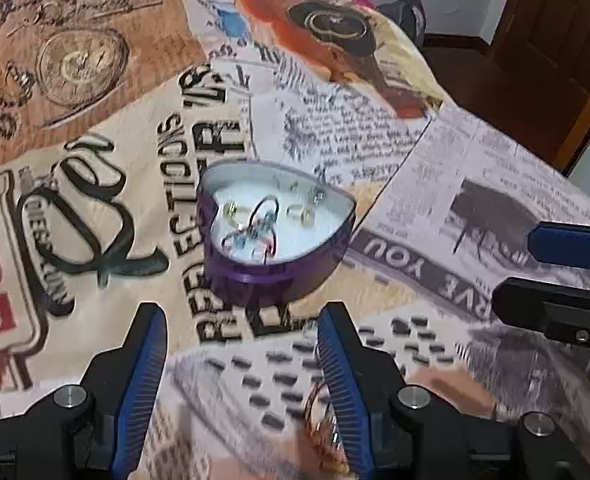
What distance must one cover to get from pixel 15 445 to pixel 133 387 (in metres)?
0.028

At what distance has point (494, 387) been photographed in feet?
0.684

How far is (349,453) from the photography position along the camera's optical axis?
0.267 feet

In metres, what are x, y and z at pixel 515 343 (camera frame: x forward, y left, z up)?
(0.227, -0.131, -0.062)

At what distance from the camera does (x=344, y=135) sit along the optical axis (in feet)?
1.185

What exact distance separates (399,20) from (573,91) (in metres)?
0.913

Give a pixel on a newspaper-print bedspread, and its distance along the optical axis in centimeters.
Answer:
(488, 174), 35.6 centimeters

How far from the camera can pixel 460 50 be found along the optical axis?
2.020 m

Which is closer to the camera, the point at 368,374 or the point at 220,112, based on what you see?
the point at 368,374

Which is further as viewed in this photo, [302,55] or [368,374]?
[302,55]

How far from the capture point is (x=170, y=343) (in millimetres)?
214

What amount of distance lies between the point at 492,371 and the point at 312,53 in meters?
0.556

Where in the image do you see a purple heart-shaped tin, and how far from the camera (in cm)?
[278, 231], 25.7 cm

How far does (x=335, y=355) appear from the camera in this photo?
0.103m

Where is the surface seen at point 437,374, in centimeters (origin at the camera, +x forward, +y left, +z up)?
(21.7, -7.8, -7.3)

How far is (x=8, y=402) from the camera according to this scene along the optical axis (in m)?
0.176

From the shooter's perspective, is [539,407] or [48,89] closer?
[539,407]

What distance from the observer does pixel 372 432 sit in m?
0.076

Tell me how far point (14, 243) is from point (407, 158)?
1.030ft
